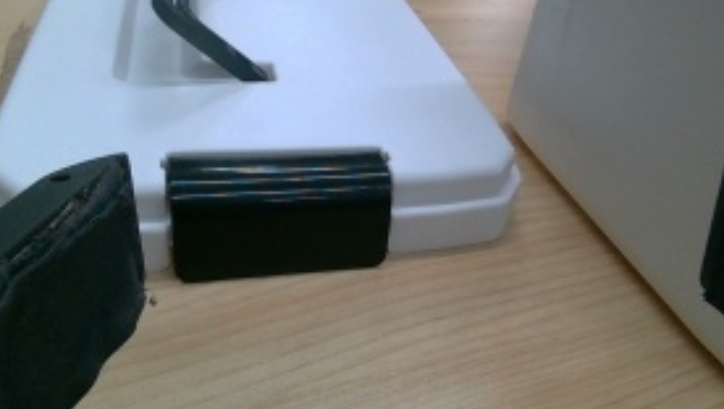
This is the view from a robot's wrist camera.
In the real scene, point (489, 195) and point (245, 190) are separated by 8.2 centimeters, point to point.
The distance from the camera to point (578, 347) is 17.4 centimeters.
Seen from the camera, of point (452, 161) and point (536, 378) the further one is point (452, 161).
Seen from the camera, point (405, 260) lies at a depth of 19.1 centimeters.
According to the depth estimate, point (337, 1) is 28.2 centimeters from the camera.
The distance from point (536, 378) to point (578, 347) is 2.0 centimeters.
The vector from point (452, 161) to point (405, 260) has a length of 3.7 centimeters.
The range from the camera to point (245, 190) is 16.8 centimeters.
